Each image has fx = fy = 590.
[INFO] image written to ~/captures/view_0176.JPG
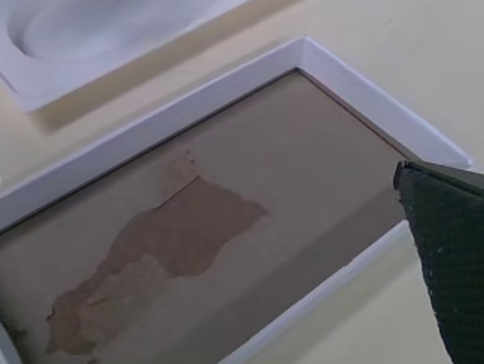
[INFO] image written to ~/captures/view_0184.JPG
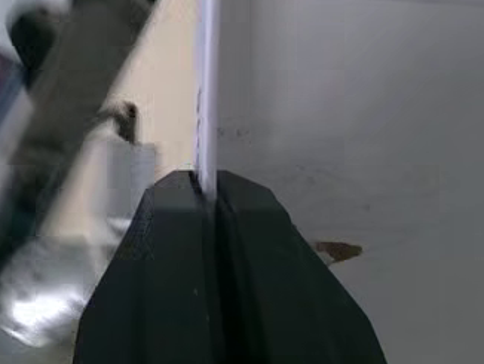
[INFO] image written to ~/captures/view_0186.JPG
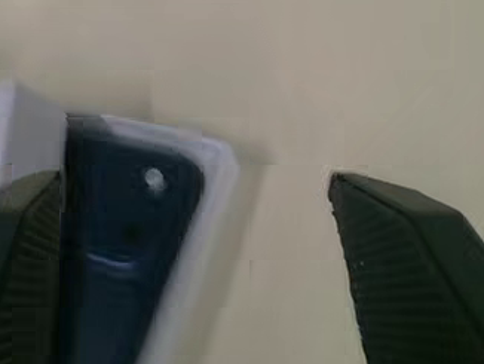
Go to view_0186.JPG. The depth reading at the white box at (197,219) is 17.9cm.
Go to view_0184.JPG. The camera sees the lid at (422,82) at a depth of 11.9cm.
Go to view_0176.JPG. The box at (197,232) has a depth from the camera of 20.3cm.
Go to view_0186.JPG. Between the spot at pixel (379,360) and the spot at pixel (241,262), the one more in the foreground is the spot at pixel (379,360).
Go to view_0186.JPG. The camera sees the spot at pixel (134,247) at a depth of 17.7cm.
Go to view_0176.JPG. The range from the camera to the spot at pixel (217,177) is 21.6cm.
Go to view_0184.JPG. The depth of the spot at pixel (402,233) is 11.6cm.
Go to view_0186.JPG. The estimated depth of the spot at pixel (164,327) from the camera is 16.7cm.
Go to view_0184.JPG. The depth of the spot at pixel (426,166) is 11.8cm.
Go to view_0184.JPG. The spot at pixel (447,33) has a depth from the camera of 12.0cm.
